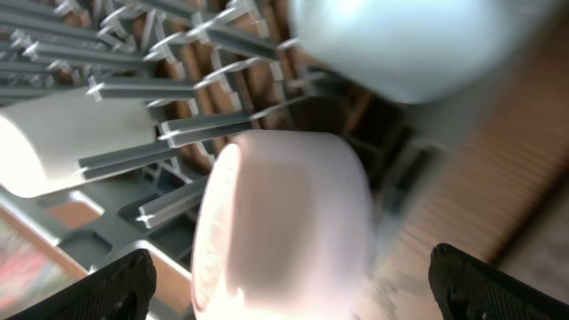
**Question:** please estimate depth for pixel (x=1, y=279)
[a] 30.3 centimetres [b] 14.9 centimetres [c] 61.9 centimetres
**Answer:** c

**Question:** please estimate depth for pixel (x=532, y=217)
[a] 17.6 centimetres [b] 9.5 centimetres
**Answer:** a

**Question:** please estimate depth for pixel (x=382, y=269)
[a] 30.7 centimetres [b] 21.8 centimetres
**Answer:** b

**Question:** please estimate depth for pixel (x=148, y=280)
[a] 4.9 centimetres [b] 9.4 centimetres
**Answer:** b

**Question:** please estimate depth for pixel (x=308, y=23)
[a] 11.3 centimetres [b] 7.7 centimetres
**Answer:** a

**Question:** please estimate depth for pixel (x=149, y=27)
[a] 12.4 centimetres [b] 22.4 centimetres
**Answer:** b

